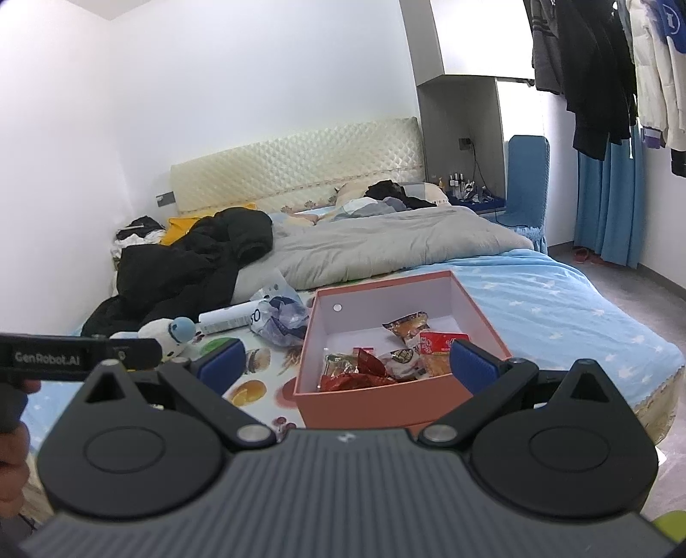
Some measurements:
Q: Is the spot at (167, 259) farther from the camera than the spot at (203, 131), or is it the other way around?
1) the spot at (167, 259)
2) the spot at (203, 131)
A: 2) the spot at (203, 131)
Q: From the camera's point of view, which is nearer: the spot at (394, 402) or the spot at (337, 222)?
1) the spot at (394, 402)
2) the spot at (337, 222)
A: 1) the spot at (394, 402)
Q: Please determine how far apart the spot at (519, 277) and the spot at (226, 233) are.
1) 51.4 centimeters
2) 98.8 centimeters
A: 2) 98.8 centimeters
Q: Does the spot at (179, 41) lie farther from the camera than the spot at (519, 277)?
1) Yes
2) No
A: 1) Yes
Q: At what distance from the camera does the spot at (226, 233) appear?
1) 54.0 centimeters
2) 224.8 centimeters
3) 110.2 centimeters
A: 3) 110.2 centimeters
